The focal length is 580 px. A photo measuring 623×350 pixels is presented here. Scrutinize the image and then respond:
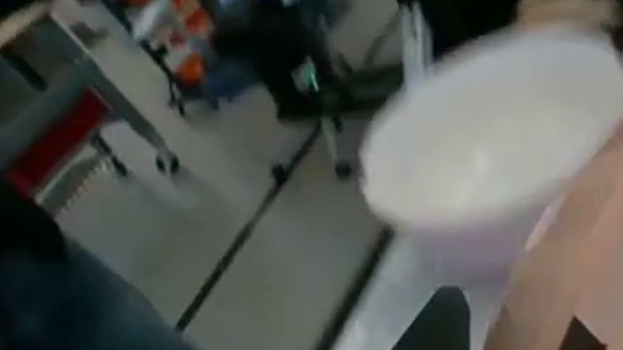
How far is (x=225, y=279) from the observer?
2156mm

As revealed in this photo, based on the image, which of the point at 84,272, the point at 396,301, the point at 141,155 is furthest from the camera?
the point at 141,155

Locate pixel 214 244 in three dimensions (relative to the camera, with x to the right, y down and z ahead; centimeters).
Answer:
(-38.1, 28.3, 237.5)

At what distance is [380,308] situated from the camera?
42.6cm

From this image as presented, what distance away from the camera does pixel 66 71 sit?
2.961m

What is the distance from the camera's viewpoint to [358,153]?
2.253 m

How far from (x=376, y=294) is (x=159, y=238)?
237.2cm

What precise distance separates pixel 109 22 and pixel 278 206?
1.869 meters

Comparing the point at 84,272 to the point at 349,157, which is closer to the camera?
the point at 84,272

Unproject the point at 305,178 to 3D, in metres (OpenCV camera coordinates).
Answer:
(-0.017, 0.017, 2.347)

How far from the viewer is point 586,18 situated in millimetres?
517

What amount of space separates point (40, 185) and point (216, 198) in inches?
33.65

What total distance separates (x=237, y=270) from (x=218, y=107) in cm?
155.0

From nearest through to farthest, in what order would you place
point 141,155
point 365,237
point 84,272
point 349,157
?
1. point 84,272
2. point 365,237
3. point 349,157
4. point 141,155

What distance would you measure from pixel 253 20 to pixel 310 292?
1286mm

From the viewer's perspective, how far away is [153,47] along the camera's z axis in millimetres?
3574

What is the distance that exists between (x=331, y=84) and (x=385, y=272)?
322 mm

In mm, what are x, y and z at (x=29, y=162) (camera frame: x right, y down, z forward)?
(-1284, -50, 2840)

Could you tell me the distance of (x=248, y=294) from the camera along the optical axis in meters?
2.008

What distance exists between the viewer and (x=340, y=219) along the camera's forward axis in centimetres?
201.1

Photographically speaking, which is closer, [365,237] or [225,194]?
[365,237]

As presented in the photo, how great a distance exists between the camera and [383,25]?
9.725 ft

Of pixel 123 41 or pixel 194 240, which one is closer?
pixel 194 240
